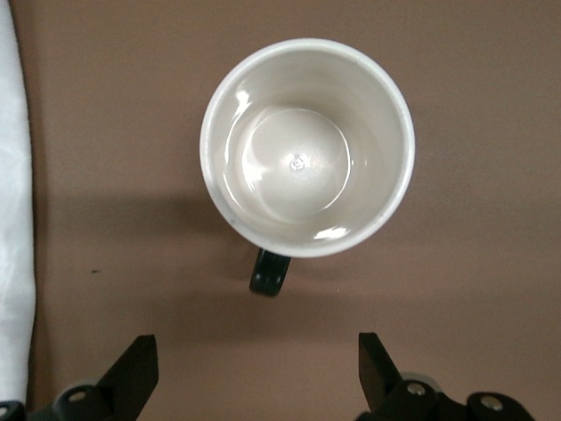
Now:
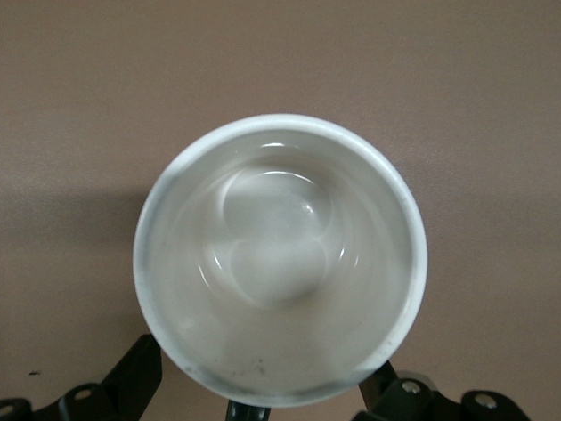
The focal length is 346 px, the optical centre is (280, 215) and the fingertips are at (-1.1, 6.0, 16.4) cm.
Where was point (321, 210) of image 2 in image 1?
[333, 142]
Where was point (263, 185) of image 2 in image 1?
[285, 121]
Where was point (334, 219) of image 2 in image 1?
[343, 149]
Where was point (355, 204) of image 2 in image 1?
[361, 131]
